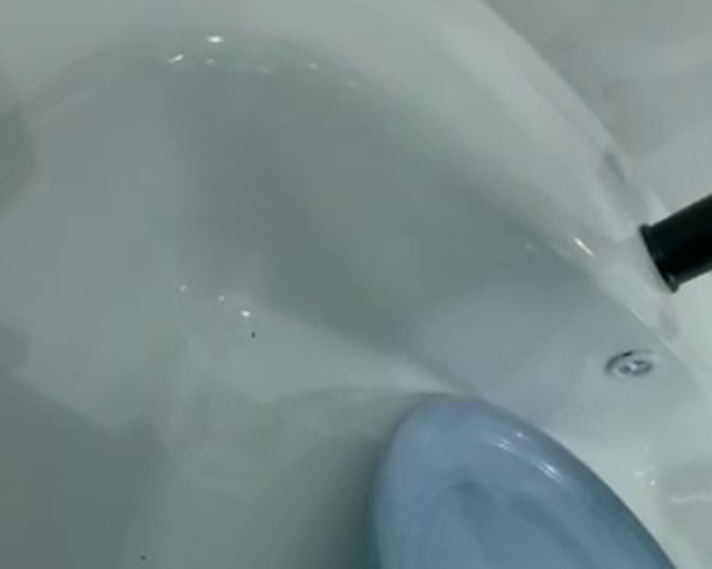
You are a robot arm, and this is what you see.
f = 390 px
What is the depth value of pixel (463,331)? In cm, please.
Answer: I'd estimate 17.2 centimetres.
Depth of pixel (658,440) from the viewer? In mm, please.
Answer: About 236 millimetres from the camera.
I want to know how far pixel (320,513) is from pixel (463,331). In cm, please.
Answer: 10.0 centimetres
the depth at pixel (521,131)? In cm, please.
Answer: About 15.3 centimetres from the camera.
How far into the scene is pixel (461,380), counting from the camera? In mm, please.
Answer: About 190 millimetres.
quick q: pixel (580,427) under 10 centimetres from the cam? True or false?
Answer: False
